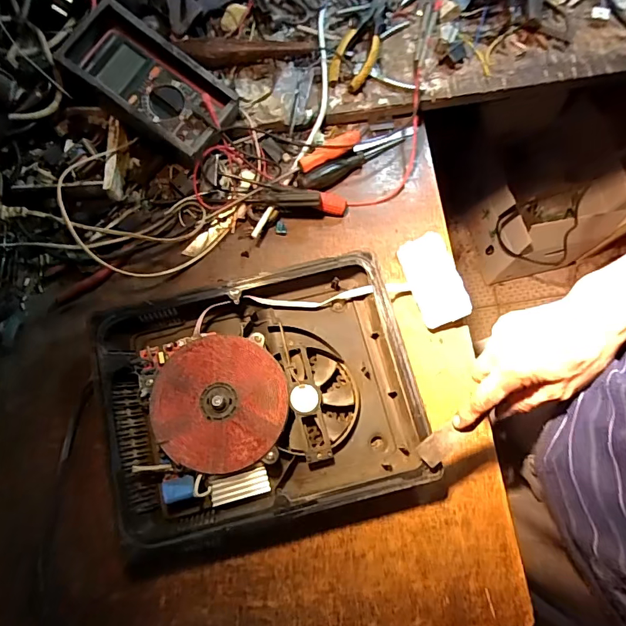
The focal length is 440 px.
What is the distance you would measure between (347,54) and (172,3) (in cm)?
25.2

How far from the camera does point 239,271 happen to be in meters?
0.554

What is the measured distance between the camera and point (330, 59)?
0.585 m

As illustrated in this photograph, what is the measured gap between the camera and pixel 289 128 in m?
0.593

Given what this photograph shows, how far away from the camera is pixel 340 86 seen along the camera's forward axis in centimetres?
59.5

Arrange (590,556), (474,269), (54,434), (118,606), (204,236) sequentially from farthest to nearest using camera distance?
(474,269) > (204,236) > (54,434) > (118,606) > (590,556)

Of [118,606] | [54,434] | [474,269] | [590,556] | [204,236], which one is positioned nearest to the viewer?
[590,556]

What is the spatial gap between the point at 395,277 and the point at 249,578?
1.269 ft

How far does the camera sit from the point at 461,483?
1.619 ft

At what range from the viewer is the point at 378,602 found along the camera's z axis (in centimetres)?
45.0

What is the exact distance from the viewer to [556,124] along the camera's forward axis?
3.969 ft

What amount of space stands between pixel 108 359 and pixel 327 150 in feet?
1.194

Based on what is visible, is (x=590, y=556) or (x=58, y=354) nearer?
(x=590, y=556)

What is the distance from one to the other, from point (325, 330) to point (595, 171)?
0.984m

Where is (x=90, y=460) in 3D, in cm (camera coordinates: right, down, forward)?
(-25.1, 16.6, 47.6)

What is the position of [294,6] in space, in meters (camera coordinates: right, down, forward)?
(-0.027, -0.428, 0.629)

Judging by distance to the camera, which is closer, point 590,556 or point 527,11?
point 590,556

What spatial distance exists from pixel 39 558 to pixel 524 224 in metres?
1.141

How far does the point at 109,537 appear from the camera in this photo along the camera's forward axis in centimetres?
45.5

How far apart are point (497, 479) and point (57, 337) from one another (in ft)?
1.793

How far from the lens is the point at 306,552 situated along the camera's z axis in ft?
1.516

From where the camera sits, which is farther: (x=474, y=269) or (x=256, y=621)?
(x=474, y=269)

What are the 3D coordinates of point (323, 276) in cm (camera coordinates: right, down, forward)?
(1.2, -4.2, 51.6)
